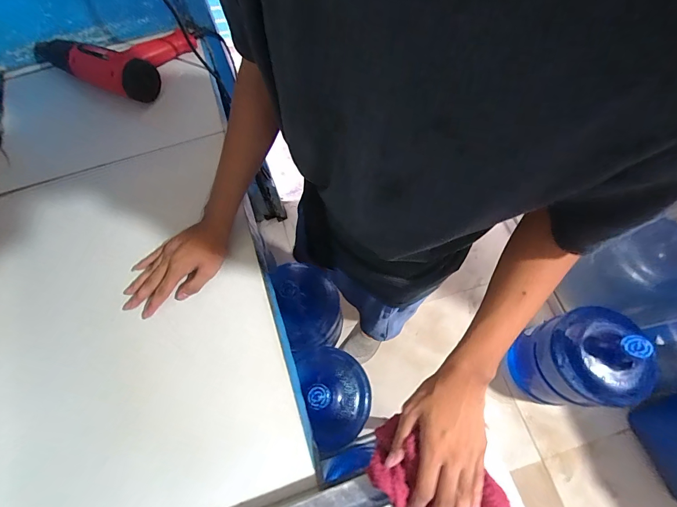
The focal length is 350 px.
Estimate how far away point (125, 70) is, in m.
0.628
